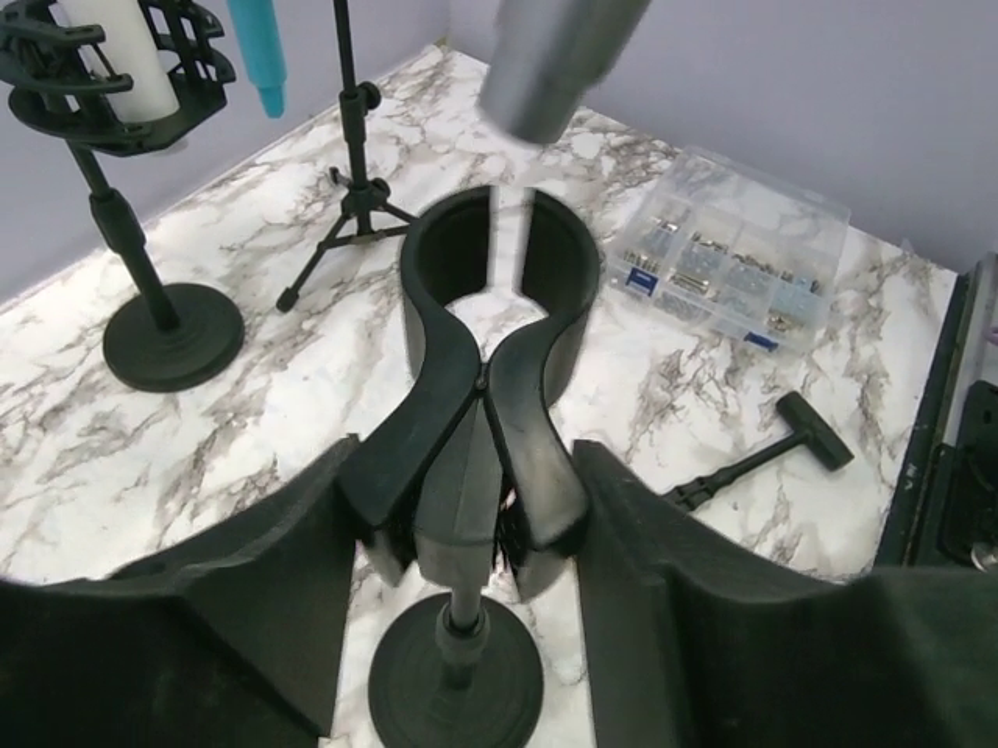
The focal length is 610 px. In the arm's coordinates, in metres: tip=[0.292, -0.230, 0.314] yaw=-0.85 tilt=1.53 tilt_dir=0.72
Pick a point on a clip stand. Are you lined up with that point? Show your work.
Clip stand: pixel (175, 335)
Going straight down, the gripper lands at: (477, 458)
Offset right in the image ≈ -0.242 m
Offset up in the image ≈ 0.261 m
Image right, in the arm's axes = (cos(yaw), sin(yaw)) = (cos(-0.85), sin(-0.85)) = (0.660, -0.751)
Image up, in the arm's axes = (-sin(yaw), cos(yaw)) = (0.751, 0.660)
Move = offset right × image right + offset up × image up = -0.242 × (0.660, -0.751) + 0.261 × (0.751, 0.660) = (0.036, 0.354) m
New position = tip + move = (0.292, -0.230) + (0.036, 0.354) = (0.328, 0.124) m
Length of the move = √(0.036² + 0.354²) = 0.356 m
Lined up (within 0.02 m)? 0.356 ≥ 0.02, so no
